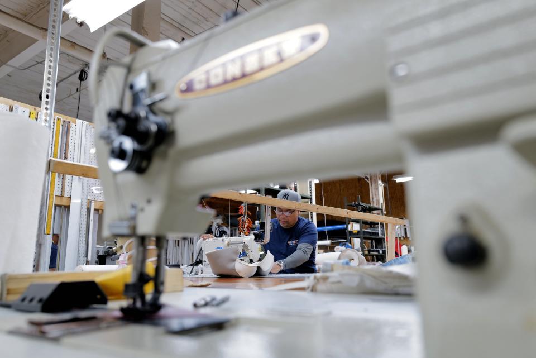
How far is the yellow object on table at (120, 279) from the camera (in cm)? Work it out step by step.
Opposite edges: (95, 281), (154, 268)
Actual span: about 16.8 cm
Span in the image = sqrt((154 - 95)^2 + (281 - 268)^2) = 60 px
Focal length: about 380 px
Distance = focal length * actual span / span in the image = 380 * 16.8 / 60 = 106.4 cm
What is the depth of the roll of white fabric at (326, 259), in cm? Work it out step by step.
Opposite edges: (315, 257), (340, 253)
Actual span: about 21.9 cm
Span in the image = sqrt((340 - 315)^2 + (257 - 253)^2) = 25 px
Distance = focal length * actual span / span in the image = 380 * 21.9 / 25 = 332.9 cm
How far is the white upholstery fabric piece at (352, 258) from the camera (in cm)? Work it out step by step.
Opposite edges: (340, 252), (366, 263)
Actual span: about 16.8 cm
Span in the image = sqrt((366 - 340)^2 + (263 - 252)^2) = 28 px
Distance = focal length * actual span / span in the image = 380 * 16.8 / 28 = 228.0 cm
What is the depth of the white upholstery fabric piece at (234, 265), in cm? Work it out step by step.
Opposite edges: (207, 258), (274, 262)
Actual span: about 34.1 cm
Span in the image = sqrt((274 - 207)^2 + (262 - 258)^2) = 67 px
Distance = focal length * actual span / span in the image = 380 * 34.1 / 67 = 193.4 cm
